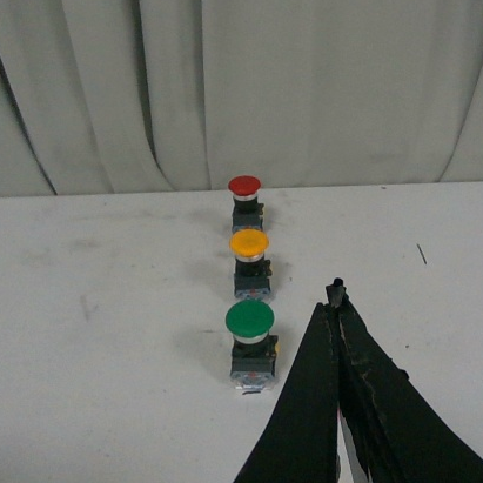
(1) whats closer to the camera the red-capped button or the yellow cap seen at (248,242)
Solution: The yellow cap.
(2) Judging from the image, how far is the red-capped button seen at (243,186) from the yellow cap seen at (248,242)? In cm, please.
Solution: 11.1 cm.
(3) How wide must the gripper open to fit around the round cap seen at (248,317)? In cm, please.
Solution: 3.7 cm.
